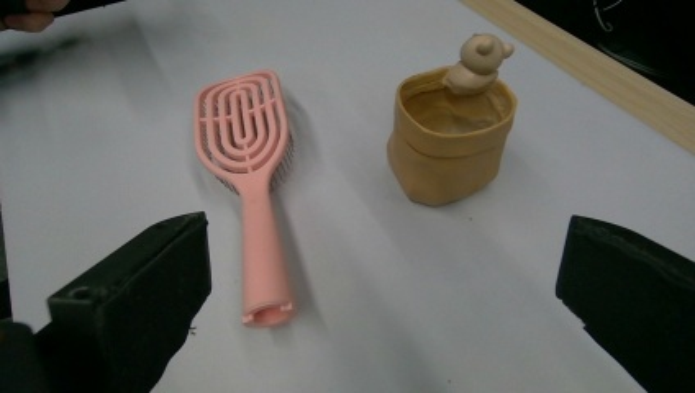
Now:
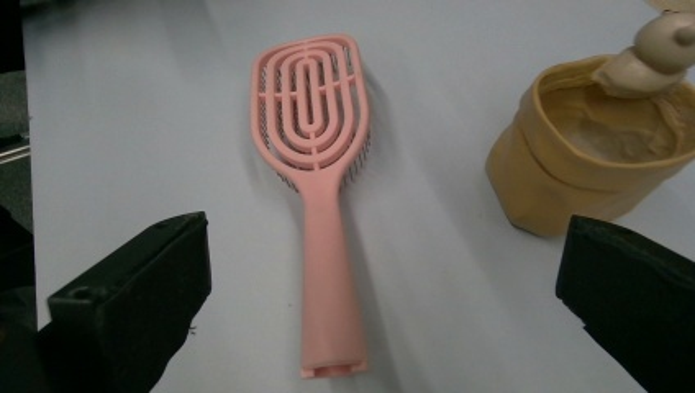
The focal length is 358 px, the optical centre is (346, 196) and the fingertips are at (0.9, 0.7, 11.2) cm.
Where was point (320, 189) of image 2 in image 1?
[254, 186]
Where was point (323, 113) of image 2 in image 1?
[253, 129]
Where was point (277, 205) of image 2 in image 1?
[222, 206]
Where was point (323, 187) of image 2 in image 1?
[256, 184]
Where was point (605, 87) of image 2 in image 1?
[451, 88]
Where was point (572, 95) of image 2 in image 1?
[438, 97]
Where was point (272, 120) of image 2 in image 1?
[213, 138]
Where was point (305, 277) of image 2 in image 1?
[244, 251]
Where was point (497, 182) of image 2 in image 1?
[394, 169]
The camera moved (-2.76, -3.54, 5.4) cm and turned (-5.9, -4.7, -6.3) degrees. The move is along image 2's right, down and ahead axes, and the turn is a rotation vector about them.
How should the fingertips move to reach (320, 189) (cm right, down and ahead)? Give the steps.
In image 1: (254, 186)
Lens distortion: small
Without the rotation = (254, 186) rotated by (5.9, 4.7, 6.3) degrees = (288, 141)
Parallax in y = 141 − 189 = -48 px
Pixels from centre = 141 − 196 = -55 px
Depth = (focal length × move down − pixels from centre × move ahead) ÷ parallax = (358 × (-3.54) − (-55) × 5.4) ÷ (-48) = (-1267.32 − (-297)) ÷ (-48) = -970.32 ÷ (-48) = 20.2 cm
Right of the camera = (x − centre x) × depth ÷ focal length = (320 − 346) × 20.2 ÷ 358 = -1.5 cm
Down from the camera = (y − centre y) × depth ÷ focal length = (189 − 196) × 20.2 ÷ 358 = -0.4 cm
From the fingertips = (right, down, depth) − fingertips = (-1.5, -0.4, 20.2) − (0.9, 0.7, 11.2) = (-2.4, -1.1, 9.0) cm
Between the fingers? no
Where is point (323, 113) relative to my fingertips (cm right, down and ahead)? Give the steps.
In image 1: (253, 129)
Lens distortion: small
Without the rotation = (253, 129) rotated by (5.9, 4.7, 6.3) degrees = (292, 83)
Parallax in x = 292 − 323 = -31 px
Pixels from centre = 292 − 346 = -54 px
Depth = (focal length × move right − pixels from centre × move ahead) ÷ parallax = (358 × (-2.76) − (-54) × 5.4) ÷ (-31) = (-988.08 − (-291.6)) ÷ (-31) = -696.48 ÷ (-31) = 22.5 cm
Right of the camera = (x − centre x) × depth ÷ focal length = (323 − 346) × 22.5 ÷ 358 = -1.4 cm
Down from the camera = (y − centre y) × depth ÷ focal length = (113 − 196) × 22.5 ÷ 358 = -5.2 cm
From the fingertips = (right, down, depth) − fingertips = (-1.4, -5.2, 22.5) − (0.9, 0.7, 11.2) = (-2.3, -5.9, 11.3) cm
Between the fingers? no
